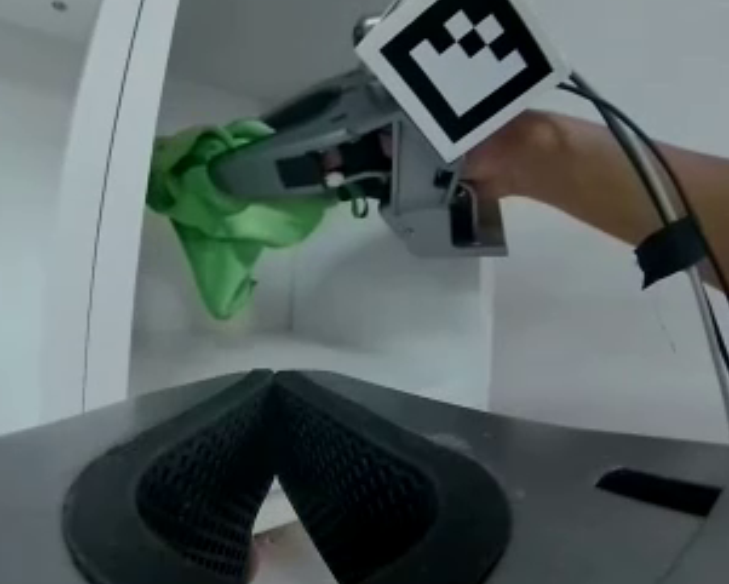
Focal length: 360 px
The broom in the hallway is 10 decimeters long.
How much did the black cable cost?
I can't tell the cable's price from a photo.
What distance separates the point at x=408, y=430 from the camera?
approximately 8.5 cm
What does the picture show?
A person's arm is working a grey gripper with a black and white square marker, which holds a green cloth inside a white cabinet-like space, while another gripper's black fingers show in the foreground.
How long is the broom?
The broom is 10 decimeters long.
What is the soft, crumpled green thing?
It is a piece of cloth.
Looking at this photo, what's the depth of the cloth at x=204, y=214?
approximately 22.1 cm
Which is the far one, the point at x=456, y=306 or the point at x=115, y=221?
the point at x=456, y=306
